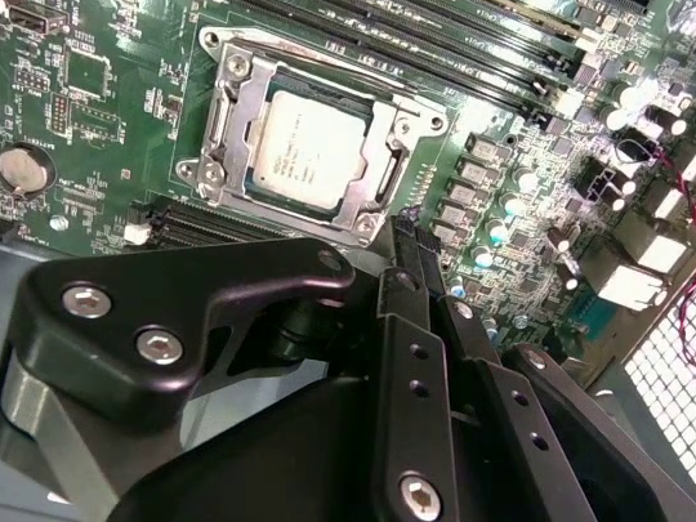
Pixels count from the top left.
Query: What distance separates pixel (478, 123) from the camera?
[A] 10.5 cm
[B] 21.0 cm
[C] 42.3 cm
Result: [B]
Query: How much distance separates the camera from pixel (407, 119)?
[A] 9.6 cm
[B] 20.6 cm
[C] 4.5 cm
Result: [B]
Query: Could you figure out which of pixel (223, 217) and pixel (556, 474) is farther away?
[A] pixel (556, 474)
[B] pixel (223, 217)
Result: [B]
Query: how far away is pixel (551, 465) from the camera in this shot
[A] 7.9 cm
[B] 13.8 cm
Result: [A]
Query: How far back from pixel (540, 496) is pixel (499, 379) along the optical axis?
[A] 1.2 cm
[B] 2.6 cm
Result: [B]
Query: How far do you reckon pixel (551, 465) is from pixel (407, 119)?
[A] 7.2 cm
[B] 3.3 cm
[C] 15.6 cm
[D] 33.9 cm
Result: [C]
